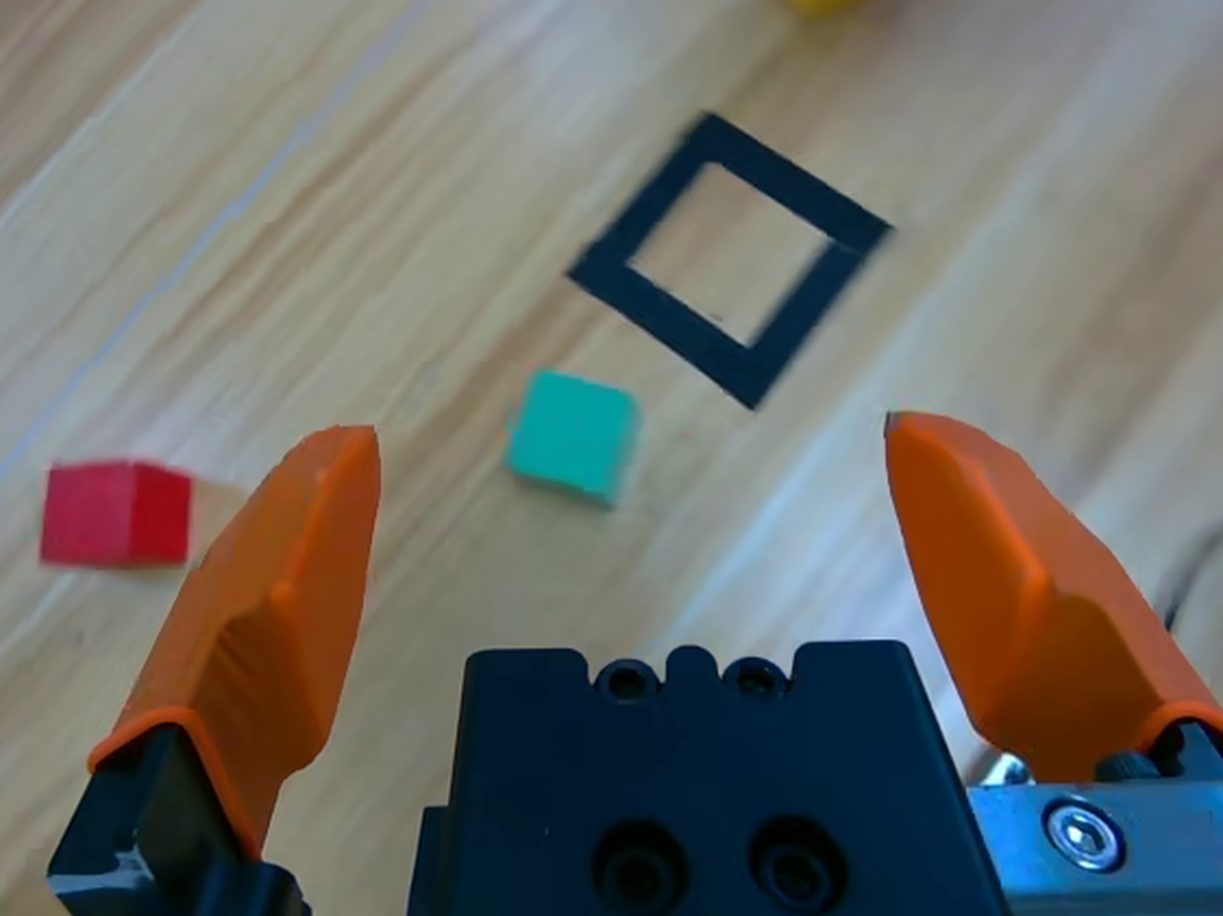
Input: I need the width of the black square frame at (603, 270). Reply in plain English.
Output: The black square frame at (603, 270) is approximately 9.9 cm in width.
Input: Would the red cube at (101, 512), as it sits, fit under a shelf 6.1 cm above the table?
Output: yes
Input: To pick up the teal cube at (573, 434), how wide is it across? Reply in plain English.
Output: The breadth of the teal cube at (573, 434) is about 4.4 cm.
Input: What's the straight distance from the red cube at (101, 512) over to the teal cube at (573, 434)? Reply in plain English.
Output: The distance of the red cube at (101, 512) from the teal cube at (573, 434) is about 19.0 cm.
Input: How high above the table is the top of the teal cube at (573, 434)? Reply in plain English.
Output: The top of the teal cube at (573, 434) is 4.1 cm above the table.
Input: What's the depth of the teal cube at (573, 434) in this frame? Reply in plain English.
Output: The distance between the lens and the teal cube at (573, 434) is 31.7 cm.
